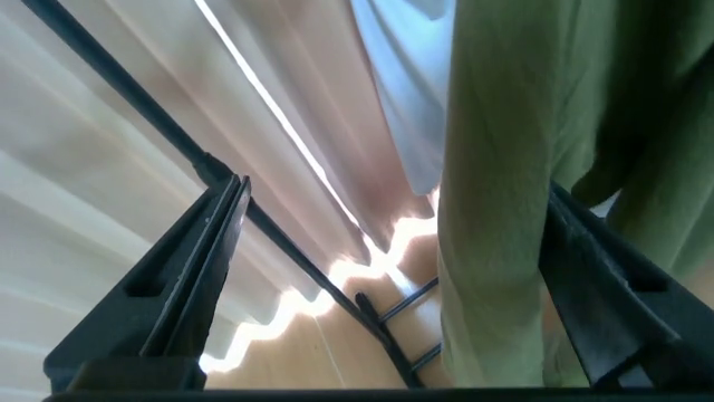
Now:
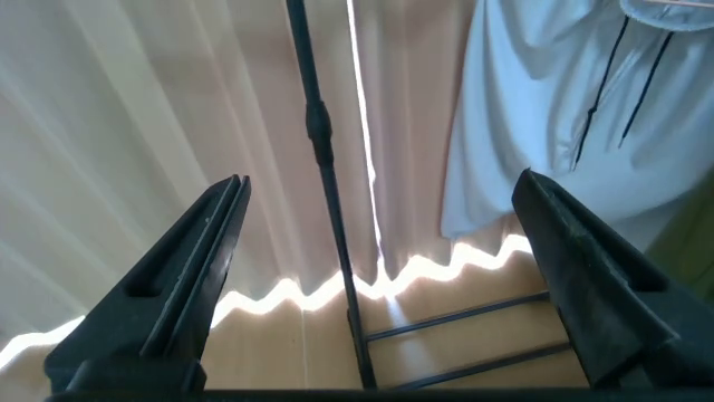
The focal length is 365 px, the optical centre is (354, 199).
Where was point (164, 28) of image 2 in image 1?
[23, 120]
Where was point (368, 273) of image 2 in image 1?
[361, 255]
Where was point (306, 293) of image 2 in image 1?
[310, 299]
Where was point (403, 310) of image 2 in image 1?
[408, 277]
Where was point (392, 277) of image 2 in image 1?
[385, 250]
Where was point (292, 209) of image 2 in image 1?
[258, 232]
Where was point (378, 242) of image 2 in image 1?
[357, 224]
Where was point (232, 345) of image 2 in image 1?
[262, 375]
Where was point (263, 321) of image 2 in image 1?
[282, 341]
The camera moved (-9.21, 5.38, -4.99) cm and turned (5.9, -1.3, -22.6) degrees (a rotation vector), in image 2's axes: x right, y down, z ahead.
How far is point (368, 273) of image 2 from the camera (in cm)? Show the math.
Match in image 1: (361, 255)
Lens distortion: small
With the camera's turn undone = (361, 255) rotated by (-5.9, 1.3, 22.6) degrees = (339, 293)
Shift in x = 339 - 368 = -29 px
Pixels from centre = 339 - 354 = -15 px
Depth = (focal length · move right - pixels from centre · move ahead) / shift = (365 · (-9.21) - (-15) · (-4.99)) / (-29) = (-3361.65 - 74.85) / (-29) = -3436.5 / (-29) = 118.5 cm
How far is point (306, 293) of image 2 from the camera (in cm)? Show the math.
Match in image 1: (310, 299)
Lens distortion: small
With the camera's turn undone = (310, 299) rotated by (-5.9, 1.3, 22.6) degrees = (274, 315)
Shift in x = 274 - 306 = -32 px
Pixels from centre = 274 - 354 = -80 px
Depth = (focal length · move right - pixels from centre · move ahead) / shift = (365 · (-9.21) - (-80) · (-4.99)) / (-32) = (-3361.65 - 399.2) / (-32) = -3760.85 / (-32) = 117.5 cm
